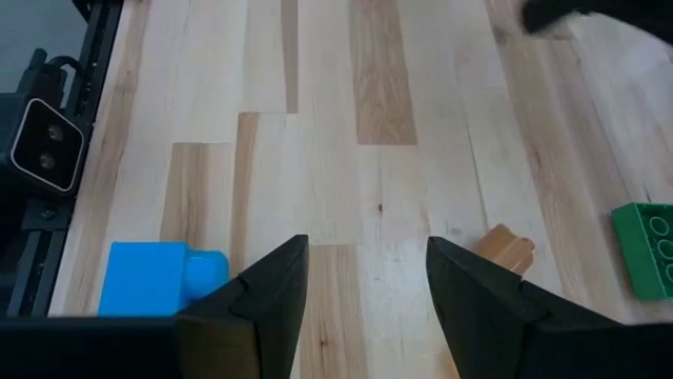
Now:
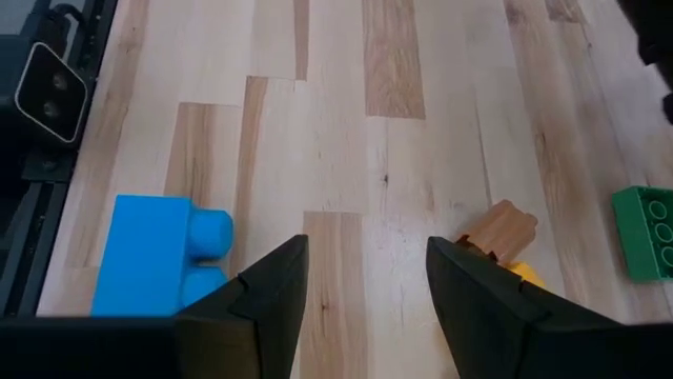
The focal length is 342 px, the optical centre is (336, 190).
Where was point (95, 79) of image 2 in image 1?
[91, 124]
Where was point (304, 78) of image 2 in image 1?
[295, 111]
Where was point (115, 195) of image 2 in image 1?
[110, 242]
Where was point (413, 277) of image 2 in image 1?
[412, 307]
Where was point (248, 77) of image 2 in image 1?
[240, 114]
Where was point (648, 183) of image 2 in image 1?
[648, 198]
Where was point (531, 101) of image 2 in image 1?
[523, 120]
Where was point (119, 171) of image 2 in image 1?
[116, 214]
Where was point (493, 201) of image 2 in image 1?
[490, 225]
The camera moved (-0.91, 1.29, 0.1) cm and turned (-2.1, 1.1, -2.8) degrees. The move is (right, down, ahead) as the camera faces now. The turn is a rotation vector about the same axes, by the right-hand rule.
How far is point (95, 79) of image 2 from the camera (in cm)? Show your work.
Same point in image 1: (91, 124)
Lens distortion: small
With the camera's turn undone = (91, 124) rotated by (2.1, -1.1, 2.8) degrees = (83, 98)
Parallax in y = 98 - 79 = 19 px
Pixels from centre = 98 - 190 = -92 px
Depth = (focal length * move down - pixels from centre * move ahead) / parallax = (342 * 1.29 - (-92) * 0.1) / 19 = (441.18 - (-9.2)) / 19 = 450.38 / 19 = 23.7 cm
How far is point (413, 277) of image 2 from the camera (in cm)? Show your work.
Same point in image 1: (412, 307)
Lens distortion: small
With the camera's turn undone = (412, 307) rotated by (2.1, -1.1, 2.8) degrees = (399, 296)
Parallax in y = 296 - 277 = 19 px
Pixels from centre = 296 - 190 = 106 px
Depth = (focal length * move down - pixels from centre * move ahead) / parallax = (342 * 1.29 - 106 * 0.1) / 19 = (441.18 - 10.6) / 19 = 430.58 / 19 = 22.7 cm
